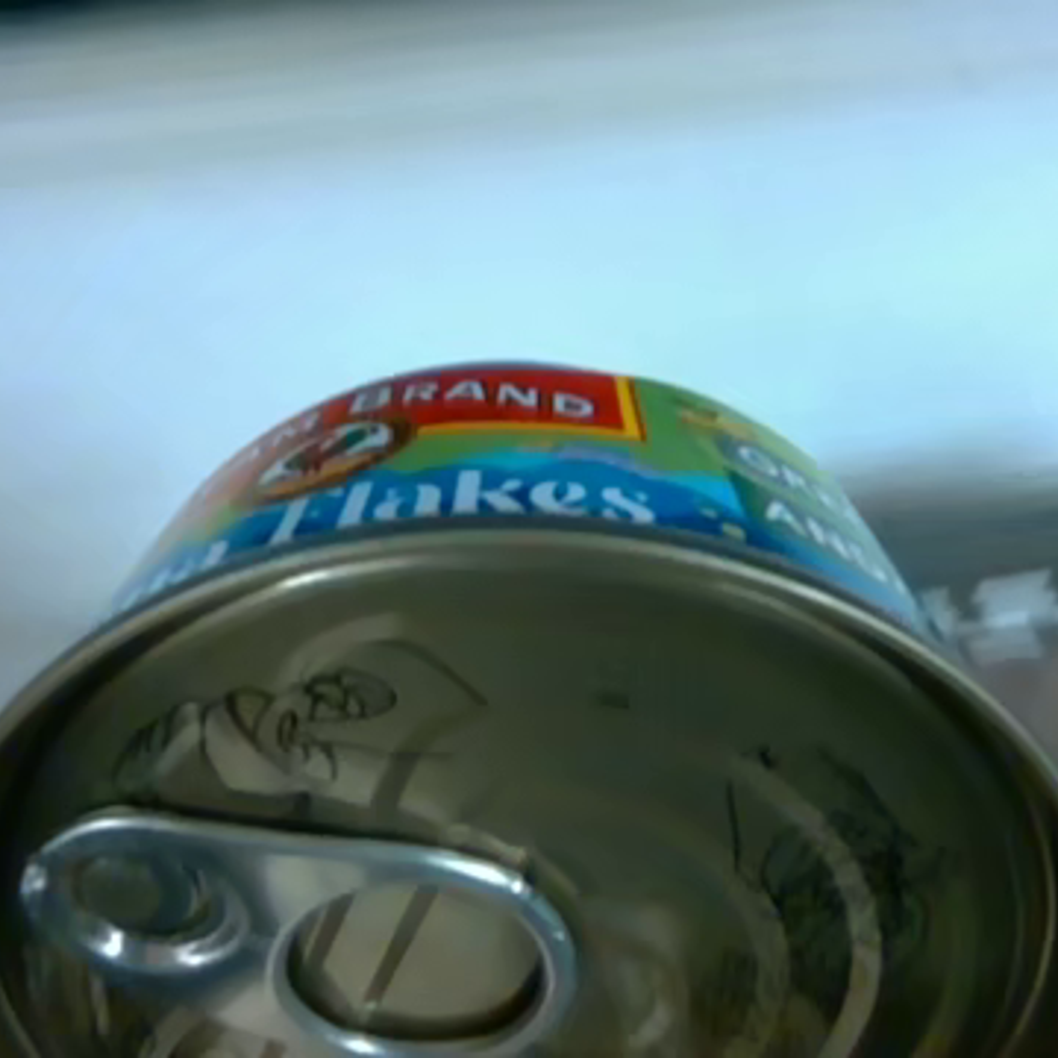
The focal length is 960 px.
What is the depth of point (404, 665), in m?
0.062
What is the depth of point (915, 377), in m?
0.417
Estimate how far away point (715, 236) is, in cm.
35.2
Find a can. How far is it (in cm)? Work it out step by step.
Pixel: (512, 762)
Edges: (4, 711), (1000, 711)
Size in the image = 1000 - 4 = 996 px
Real size ≈ 6.2 cm
Depth = focal length · real size / size in the image = 960 · 6.2 / 996 = 6.0 cm
